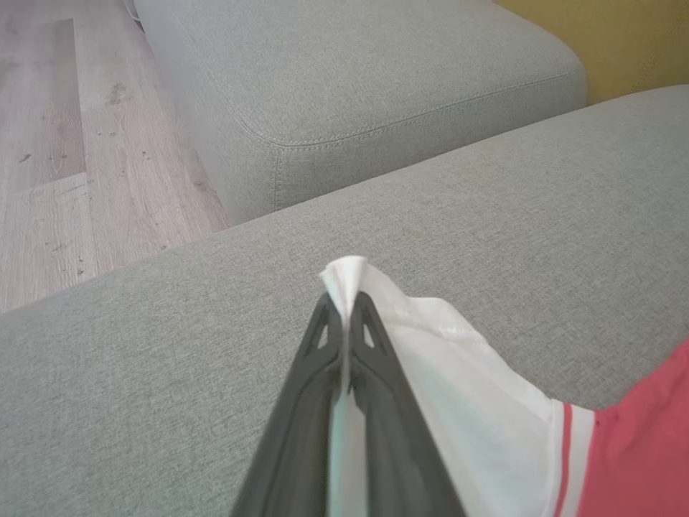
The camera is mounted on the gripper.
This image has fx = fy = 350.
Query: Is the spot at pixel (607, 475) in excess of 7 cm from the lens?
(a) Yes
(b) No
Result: a
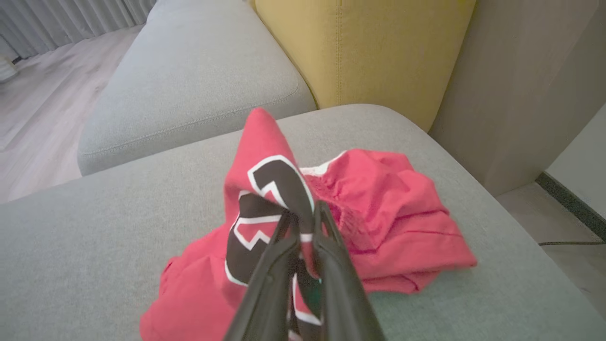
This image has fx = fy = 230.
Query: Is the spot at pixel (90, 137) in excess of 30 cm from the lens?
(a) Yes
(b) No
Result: a
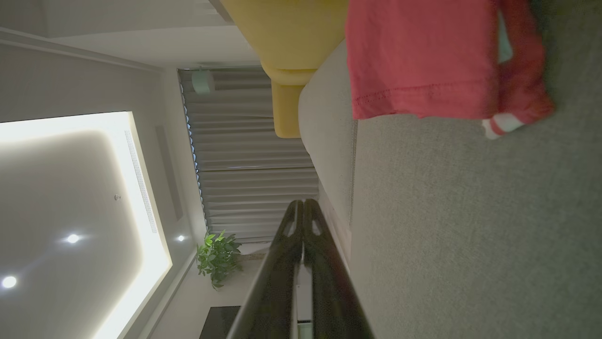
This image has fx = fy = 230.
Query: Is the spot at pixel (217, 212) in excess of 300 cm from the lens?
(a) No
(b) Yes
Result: b
